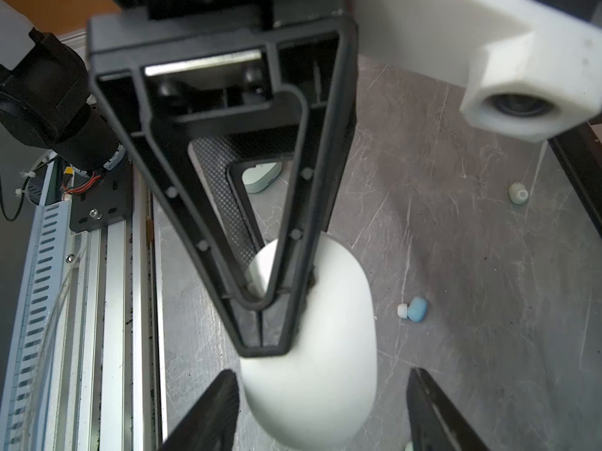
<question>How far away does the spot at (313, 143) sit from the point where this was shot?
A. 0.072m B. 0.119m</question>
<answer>A</answer>
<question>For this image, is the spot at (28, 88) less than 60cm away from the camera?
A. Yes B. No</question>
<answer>A</answer>
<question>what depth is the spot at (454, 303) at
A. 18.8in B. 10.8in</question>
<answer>B</answer>
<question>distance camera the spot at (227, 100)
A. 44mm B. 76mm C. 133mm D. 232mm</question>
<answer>B</answer>
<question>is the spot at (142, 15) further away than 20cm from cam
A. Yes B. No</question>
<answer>B</answer>
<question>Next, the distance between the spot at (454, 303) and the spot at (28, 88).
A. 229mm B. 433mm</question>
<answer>B</answer>
